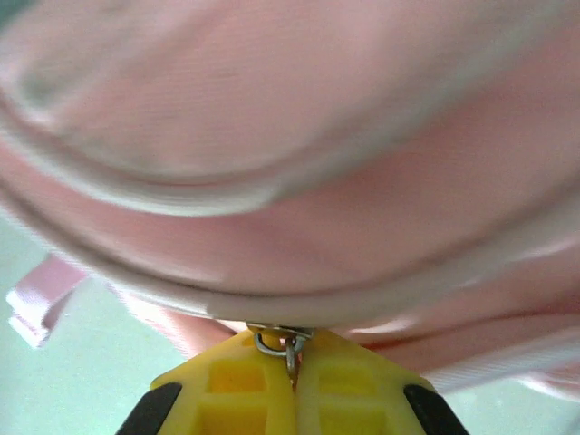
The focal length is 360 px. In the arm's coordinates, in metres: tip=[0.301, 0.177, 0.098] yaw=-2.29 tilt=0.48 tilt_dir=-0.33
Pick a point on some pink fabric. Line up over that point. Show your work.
Pink fabric: at (37, 299)
Where the gripper would land: (325, 281)
Offset right in the image ≈ -0.172 m
Offset up in the image ≈ -0.020 m
Image right, in the arm's axes = (cos(yaw), sin(yaw)) = (cos(-2.29), sin(-2.29)) = (-0.659, -0.752)
Image up, in the arm's axes = (-sin(yaw), cos(yaw)) = (0.752, -0.659)
Move = offset right · image right + offset up · image up = -0.172 · (-0.659, -0.752) + (-0.020) · (0.752, -0.659) = (0.098, 0.143) m
New position = tip + move = (0.301, 0.177) + (0.098, 0.143) = (0.399, 0.320) m
Distance to move = √(0.098² + 0.143²) = 0.173 m
Lined up before moving (within 0.02 m)? 0.173 ≥ 0.02, so no
